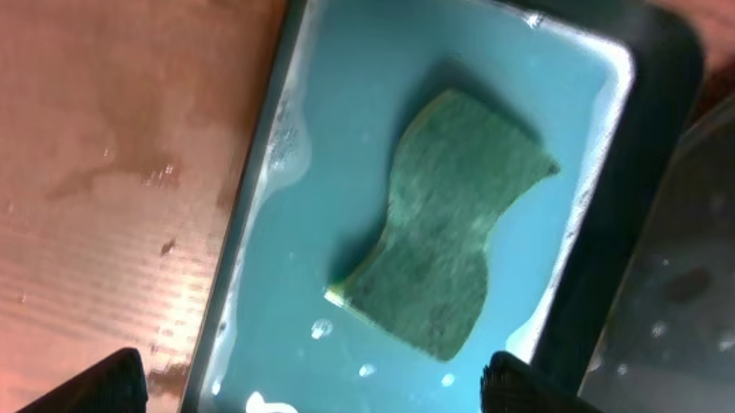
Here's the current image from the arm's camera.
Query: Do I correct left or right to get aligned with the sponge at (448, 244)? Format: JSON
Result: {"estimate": "right"}
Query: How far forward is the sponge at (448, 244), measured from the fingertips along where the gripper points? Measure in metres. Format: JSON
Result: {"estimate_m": 0.113}
